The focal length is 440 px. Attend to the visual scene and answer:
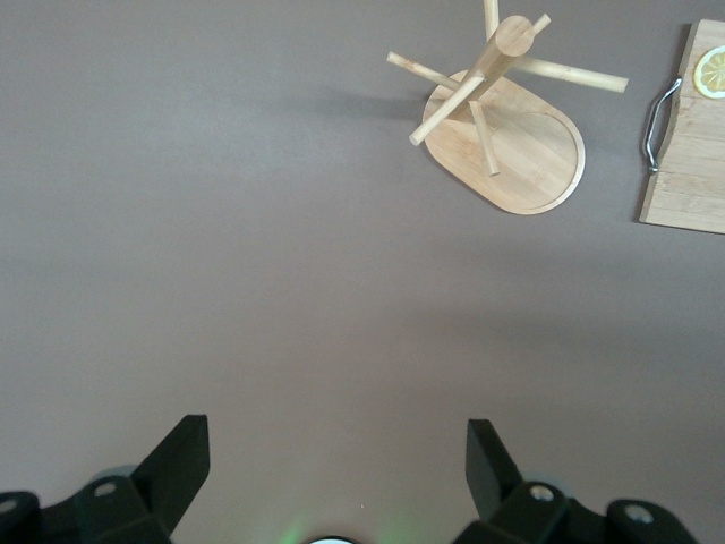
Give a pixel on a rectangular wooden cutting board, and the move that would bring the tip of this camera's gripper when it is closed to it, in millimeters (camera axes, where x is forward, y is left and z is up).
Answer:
(684,169), offset (378, -408, 196)

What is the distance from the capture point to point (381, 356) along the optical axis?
0.633 meters

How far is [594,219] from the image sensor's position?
22.74 inches

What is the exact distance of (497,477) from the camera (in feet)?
0.377

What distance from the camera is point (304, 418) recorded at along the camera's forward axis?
2.167 feet

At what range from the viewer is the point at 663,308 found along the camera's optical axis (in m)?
0.596

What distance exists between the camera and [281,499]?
69.3 cm

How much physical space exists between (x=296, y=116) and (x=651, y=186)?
0.466 metres

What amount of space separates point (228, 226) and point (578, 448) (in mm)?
601

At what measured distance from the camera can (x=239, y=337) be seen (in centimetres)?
63.9

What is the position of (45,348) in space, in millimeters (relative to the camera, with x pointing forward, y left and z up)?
(661, 486, -109)

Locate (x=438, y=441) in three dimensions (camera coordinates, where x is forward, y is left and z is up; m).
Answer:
(0.656, -0.109, -0.246)

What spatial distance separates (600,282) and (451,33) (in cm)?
38.0

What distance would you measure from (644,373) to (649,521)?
0.627 m

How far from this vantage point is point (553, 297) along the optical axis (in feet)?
1.974

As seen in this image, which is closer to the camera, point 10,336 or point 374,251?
point 374,251

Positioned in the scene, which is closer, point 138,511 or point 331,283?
point 138,511

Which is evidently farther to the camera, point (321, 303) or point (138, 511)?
point (321, 303)
